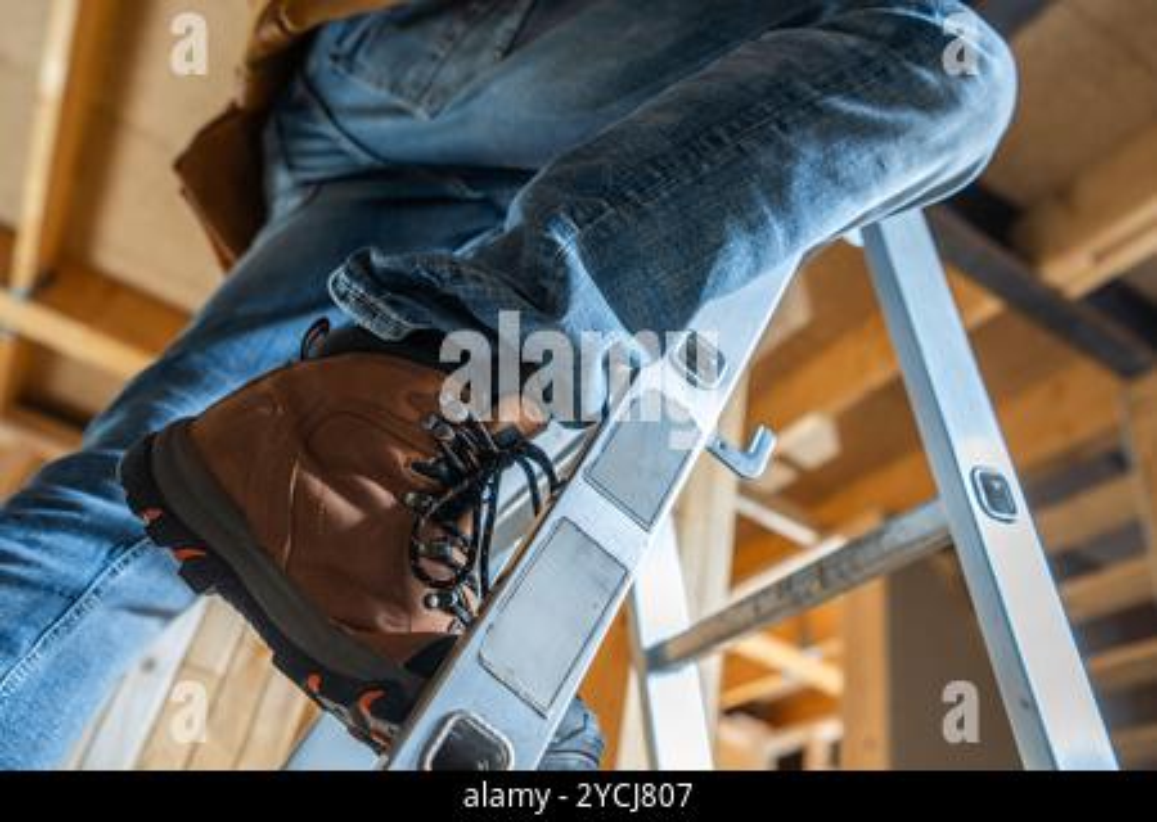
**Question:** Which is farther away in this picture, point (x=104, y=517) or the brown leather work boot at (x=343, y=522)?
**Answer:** Point (x=104, y=517)

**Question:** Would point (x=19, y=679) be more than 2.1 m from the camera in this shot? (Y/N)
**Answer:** N

